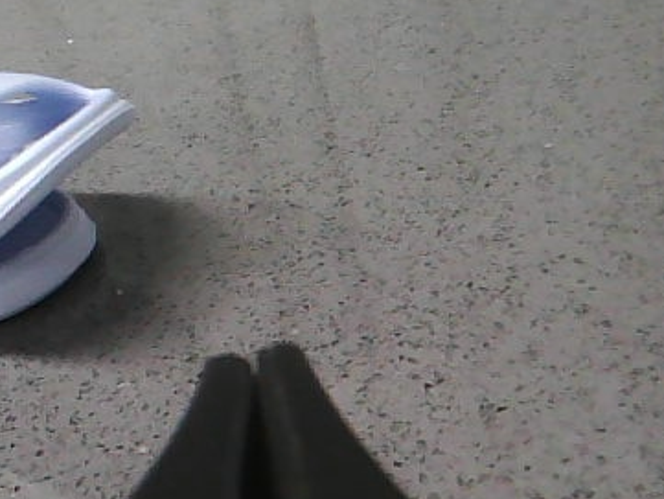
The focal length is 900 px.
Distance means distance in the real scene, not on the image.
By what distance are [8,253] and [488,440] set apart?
187mm

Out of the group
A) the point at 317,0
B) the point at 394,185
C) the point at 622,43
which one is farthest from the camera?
the point at 317,0

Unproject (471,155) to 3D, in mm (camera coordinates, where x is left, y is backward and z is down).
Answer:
(-59, -384, -40)

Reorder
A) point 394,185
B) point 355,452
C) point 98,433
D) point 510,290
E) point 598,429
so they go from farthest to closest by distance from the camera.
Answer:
point 394,185, point 510,290, point 98,433, point 598,429, point 355,452

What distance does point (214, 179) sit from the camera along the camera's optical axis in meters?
0.407

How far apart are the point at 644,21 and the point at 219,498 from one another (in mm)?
428

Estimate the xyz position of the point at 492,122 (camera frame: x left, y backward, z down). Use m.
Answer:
(-0.070, -0.401, -0.056)

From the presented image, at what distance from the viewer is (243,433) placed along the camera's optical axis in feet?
0.302

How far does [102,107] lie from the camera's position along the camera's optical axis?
0.315 metres

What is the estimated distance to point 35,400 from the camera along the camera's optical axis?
1.014 ft

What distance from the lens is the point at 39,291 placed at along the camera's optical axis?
0.345 meters

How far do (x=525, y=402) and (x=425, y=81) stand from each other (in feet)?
0.703

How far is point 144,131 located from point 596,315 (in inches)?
10.14

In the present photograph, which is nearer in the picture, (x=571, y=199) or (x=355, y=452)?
(x=355, y=452)

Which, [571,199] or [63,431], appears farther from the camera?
[571,199]

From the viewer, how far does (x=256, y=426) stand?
9.4cm

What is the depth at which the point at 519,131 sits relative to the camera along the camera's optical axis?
0.391 metres

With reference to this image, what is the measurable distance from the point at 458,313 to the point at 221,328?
0.083 m

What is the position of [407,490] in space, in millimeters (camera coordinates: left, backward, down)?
(-20, -254, 65)

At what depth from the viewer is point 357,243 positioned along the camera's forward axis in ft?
1.143

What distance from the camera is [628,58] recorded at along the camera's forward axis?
0.425 m

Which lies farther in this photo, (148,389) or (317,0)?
(317,0)

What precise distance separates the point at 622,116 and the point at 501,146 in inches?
2.02
